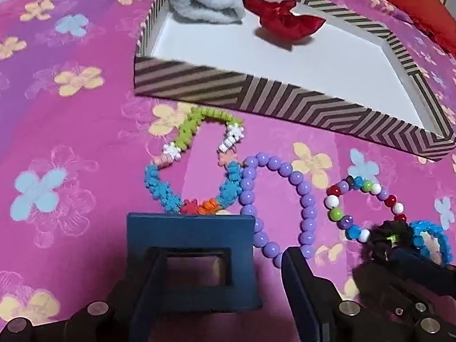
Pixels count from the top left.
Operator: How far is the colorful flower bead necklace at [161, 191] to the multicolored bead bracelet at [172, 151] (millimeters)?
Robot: 29 mm.
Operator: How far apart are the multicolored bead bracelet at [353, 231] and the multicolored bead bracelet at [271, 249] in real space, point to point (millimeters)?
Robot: 65 mm.
